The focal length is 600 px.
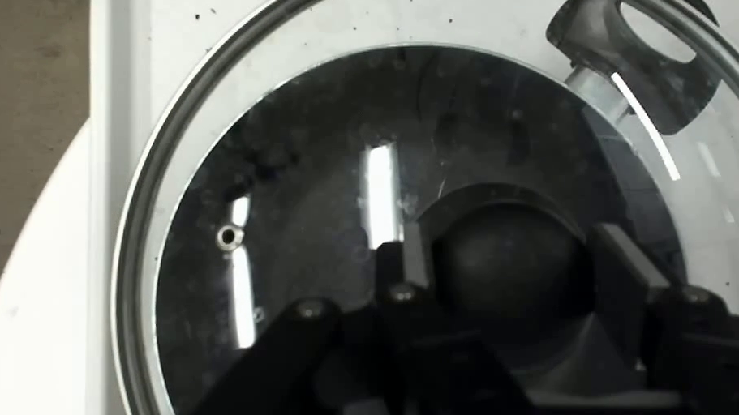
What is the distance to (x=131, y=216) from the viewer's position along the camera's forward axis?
226mm

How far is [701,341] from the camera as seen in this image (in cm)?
10.2

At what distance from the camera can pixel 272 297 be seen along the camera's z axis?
0.720ft

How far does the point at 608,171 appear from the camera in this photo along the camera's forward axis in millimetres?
220

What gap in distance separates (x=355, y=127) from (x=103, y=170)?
0.701 feet

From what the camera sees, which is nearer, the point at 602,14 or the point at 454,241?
the point at 454,241

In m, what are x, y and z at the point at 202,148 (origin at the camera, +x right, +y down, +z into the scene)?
(-0.064, -0.023, 0.232)

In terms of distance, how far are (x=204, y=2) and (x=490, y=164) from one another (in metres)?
0.261

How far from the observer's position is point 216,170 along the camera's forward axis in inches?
8.87

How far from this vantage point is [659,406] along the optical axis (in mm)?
96

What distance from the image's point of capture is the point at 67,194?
39.5cm

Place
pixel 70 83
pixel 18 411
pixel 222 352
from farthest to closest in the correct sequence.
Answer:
pixel 70 83 → pixel 18 411 → pixel 222 352

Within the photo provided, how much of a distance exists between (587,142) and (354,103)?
90 millimetres

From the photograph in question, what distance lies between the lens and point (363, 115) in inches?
8.92

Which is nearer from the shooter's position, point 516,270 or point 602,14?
point 516,270

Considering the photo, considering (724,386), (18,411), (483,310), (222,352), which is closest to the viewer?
(724,386)

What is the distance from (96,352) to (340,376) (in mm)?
301

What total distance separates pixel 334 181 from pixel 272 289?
0.149ft

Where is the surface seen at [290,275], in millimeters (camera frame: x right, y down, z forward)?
(-29, 25, 219)

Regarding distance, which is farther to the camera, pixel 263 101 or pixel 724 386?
pixel 263 101

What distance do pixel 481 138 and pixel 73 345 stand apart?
1.004 feet

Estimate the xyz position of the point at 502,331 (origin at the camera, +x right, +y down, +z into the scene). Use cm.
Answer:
(3.6, 3.4, 16.0)

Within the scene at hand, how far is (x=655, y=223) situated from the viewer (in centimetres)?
21.7
